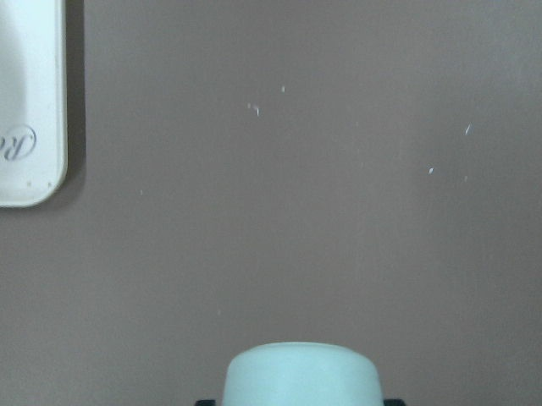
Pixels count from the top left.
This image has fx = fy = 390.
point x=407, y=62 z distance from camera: 29.3 centimeters.
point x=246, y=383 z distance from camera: 13.0 centimeters.
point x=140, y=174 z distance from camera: 30.4 centimeters.
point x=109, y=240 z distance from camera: 30.8 centimeters.
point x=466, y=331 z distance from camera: 30.6 centimeters.
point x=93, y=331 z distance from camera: 31.2 centimeters.
